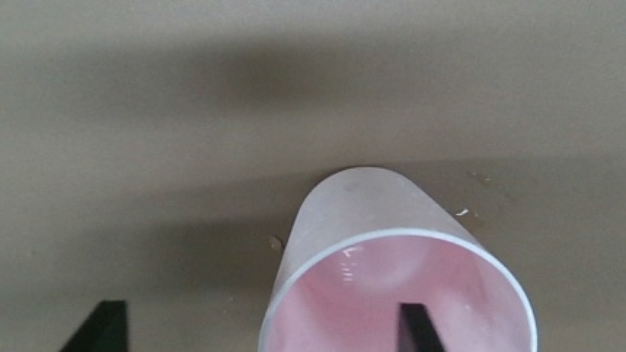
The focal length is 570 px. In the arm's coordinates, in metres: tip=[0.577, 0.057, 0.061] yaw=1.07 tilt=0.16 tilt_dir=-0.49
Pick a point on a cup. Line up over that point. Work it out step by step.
Cup: at (358, 221)
Spot straight below the gripper: (263, 324)
Error right in the picture ≈ 0.027 m
Error up in the picture ≈ 0.033 m
Picture right, in the arm's axes = (cos(yaw), sin(yaw)) = (cos(1.07), sin(1.07)) = (0.480, 0.877)
Picture up, in the arm's axes = (-sin(yaw), cos(yaw)) = (-0.877, 0.480)
Move = error right × picture right + error up × picture up = 0.027 × (0.480, 0.877) + 0.033 × (-0.877, 0.480) = (-0.016, 0.040) m
New position = tip + move = (0.577, 0.057) + (-0.016, 0.040) = (0.561, 0.097) m
Length of the move = √((-0.016)² + 0.040²) = 0.043 m
Lined up before moving (within 0.02 m)? 0.043 ≥ 0.02, so no
